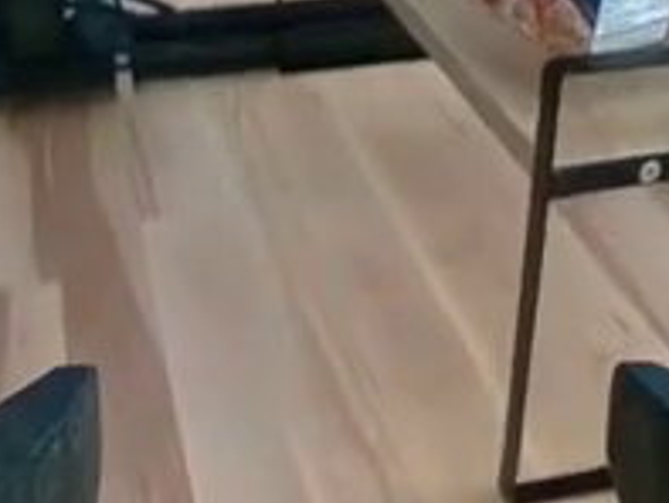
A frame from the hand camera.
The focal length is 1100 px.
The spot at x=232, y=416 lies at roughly 0.468 meters from the camera.
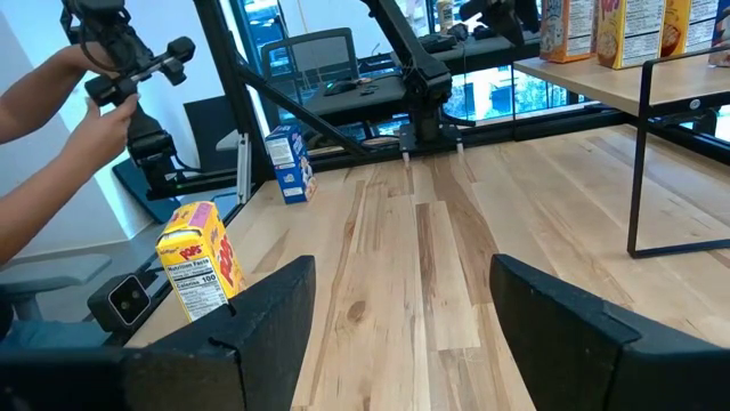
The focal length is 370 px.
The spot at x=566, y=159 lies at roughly 0.596 meters from the camera.
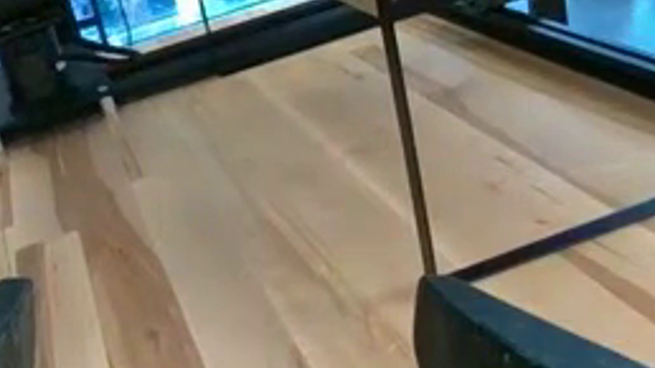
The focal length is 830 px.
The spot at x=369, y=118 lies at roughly 0.616 meters from the camera.
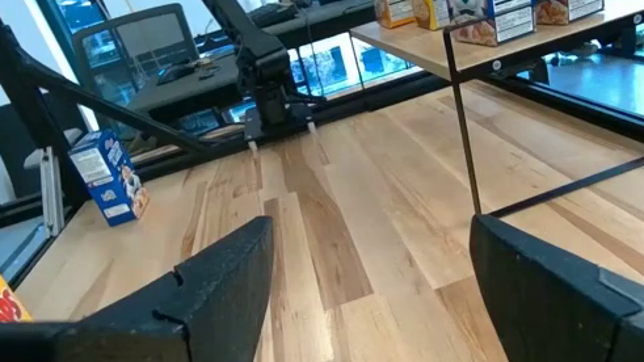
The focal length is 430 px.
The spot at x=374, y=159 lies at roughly 0.577 meters from the camera.
